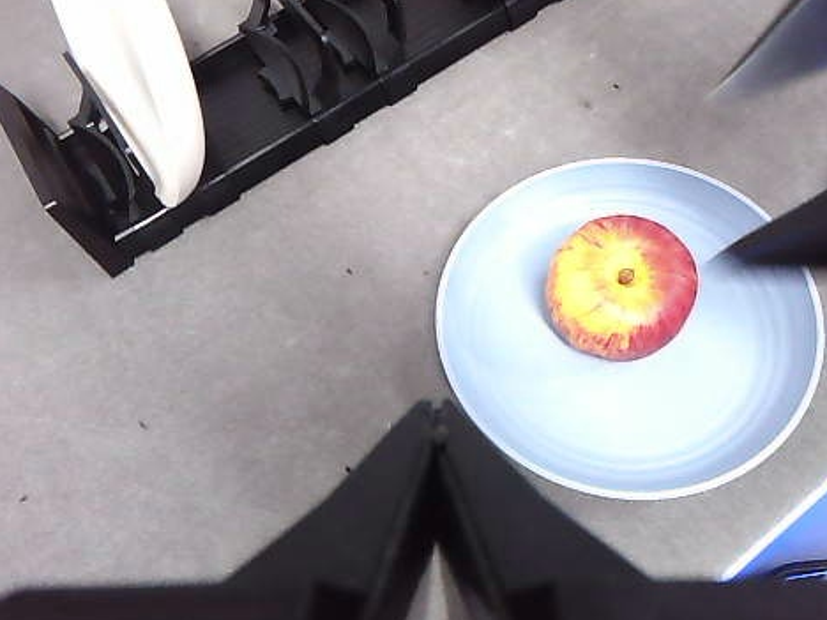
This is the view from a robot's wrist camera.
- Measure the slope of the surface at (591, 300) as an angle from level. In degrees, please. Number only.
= 27
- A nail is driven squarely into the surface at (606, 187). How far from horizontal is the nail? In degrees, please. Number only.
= 62
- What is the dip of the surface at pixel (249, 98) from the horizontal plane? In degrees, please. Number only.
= 0
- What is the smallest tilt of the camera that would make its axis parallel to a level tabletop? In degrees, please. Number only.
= 63
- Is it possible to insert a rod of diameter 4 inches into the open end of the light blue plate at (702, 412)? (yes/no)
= yes
